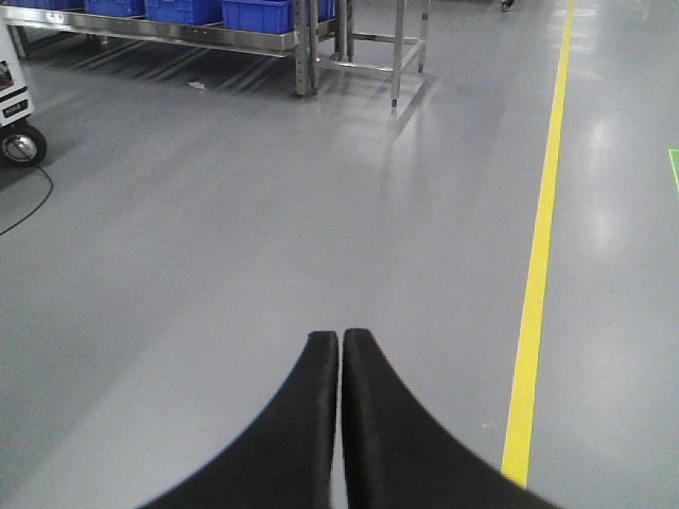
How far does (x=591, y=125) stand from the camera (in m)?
2.64

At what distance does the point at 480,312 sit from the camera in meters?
1.55

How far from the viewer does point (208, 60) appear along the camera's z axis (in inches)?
134.80

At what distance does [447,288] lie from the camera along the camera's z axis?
1634mm

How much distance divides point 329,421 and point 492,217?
1.96m

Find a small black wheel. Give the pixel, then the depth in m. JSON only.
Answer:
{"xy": [22, 145], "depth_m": 2.220}

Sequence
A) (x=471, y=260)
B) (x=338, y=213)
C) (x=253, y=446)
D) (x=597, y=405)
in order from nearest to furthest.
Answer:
(x=253, y=446) → (x=597, y=405) → (x=471, y=260) → (x=338, y=213)

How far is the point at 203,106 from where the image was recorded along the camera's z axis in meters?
2.82

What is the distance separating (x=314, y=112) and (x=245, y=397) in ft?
5.87

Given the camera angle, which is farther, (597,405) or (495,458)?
(597,405)

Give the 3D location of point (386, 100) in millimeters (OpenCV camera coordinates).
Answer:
(261, -753, 2887)

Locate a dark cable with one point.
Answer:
(37, 207)

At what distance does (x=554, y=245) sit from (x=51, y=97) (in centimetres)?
271.3

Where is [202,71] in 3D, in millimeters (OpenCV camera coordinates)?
(-847, -1025, 3257)

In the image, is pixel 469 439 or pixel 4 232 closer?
pixel 469 439

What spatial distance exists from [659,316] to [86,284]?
1.73 meters

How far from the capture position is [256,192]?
2.10m

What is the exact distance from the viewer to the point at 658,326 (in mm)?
1521

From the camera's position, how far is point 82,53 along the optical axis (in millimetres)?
3535
